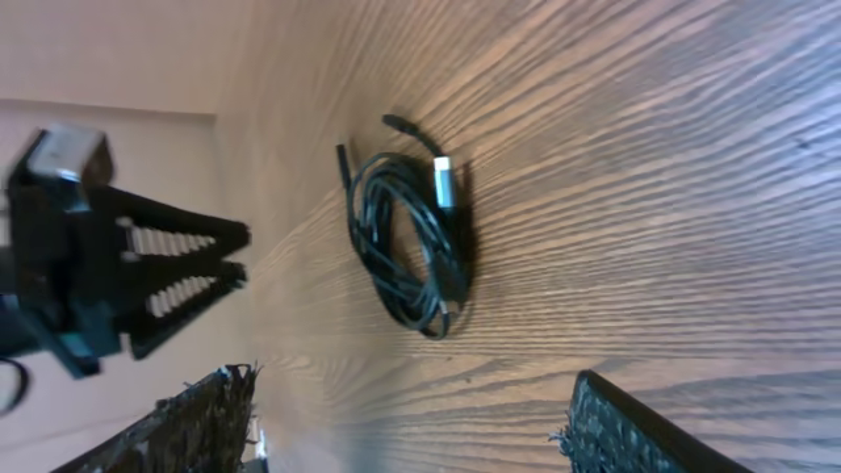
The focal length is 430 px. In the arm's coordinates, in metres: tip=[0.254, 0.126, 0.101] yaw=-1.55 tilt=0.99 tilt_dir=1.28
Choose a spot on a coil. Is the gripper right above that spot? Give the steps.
Coil: at (409, 250)
Going straight down, the gripper lands at: (669, 298)
Gap right in the image ≈ -0.183 m
Gap up in the image ≈ -0.014 m, ignoring height (the point only appears above the landing spot because of the viewpoint)
Image right, in the arm's axes = (cos(yaw), sin(yaw)) = (cos(-1.55), sin(-1.55)) = (0.021, -1.000)
Image up, in the arm's axes = (-sin(yaw), cos(yaw)) = (1.000, 0.021)
Move = gap right × image right + gap up × image up = -0.183 × (0.021, -1.000) + (-0.014) × (1.000, 0.021) = (-0.018, 0.183) m
Target = tip + move = (0.254, 0.126) + (-0.018, 0.183) = (0.236, 0.309) m
Length of the move = √((-0.018)² + 0.183²) = 0.184 m
Lined up (within 0.02 m)? 0.184 ≥ 0.02, so no
